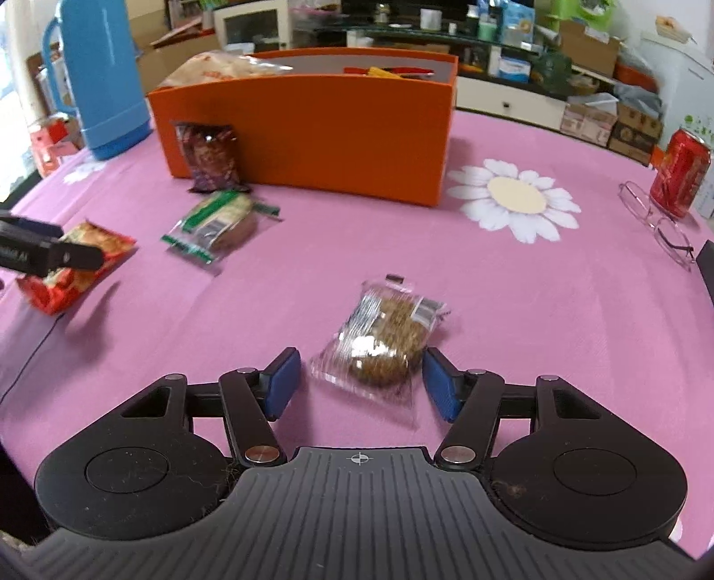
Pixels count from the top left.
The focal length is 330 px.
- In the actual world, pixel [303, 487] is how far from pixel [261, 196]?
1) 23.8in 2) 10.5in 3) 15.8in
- 2)
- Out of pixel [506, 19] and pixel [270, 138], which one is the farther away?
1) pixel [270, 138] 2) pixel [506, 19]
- 2)
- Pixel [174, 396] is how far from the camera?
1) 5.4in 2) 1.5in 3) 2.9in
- 3)
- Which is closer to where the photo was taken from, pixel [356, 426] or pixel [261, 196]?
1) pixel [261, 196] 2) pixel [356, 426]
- 2)
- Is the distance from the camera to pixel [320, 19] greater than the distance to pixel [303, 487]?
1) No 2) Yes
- 2)
